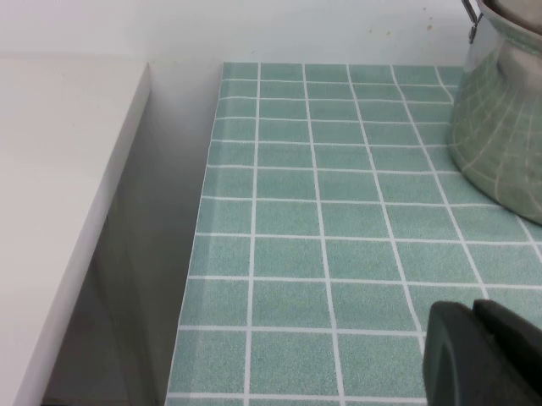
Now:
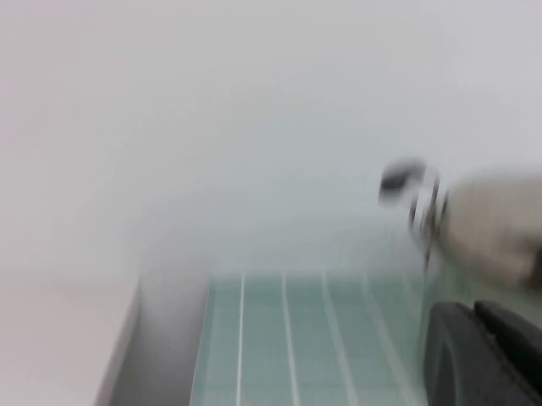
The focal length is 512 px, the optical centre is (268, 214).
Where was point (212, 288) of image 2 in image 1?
[227, 73]
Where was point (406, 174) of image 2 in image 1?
out of view
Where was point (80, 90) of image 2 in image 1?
out of view
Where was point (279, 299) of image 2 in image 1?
[301, 87]
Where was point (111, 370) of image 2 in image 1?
[124, 150]
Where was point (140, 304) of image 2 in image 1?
[149, 91]
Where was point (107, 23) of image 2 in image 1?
out of view
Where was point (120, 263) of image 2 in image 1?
[126, 42]
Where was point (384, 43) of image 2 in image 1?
out of view
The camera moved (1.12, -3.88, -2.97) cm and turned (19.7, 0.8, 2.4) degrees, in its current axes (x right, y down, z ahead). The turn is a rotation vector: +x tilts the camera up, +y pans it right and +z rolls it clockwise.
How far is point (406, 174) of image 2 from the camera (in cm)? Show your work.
Match in image 1: out of view, so can't triangulate
Estimated depth ≈ 58.8 cm
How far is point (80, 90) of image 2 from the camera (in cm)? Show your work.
Match in image 1: out of view, so can't triangulate
Estimated depth ≈ 53.7 cm
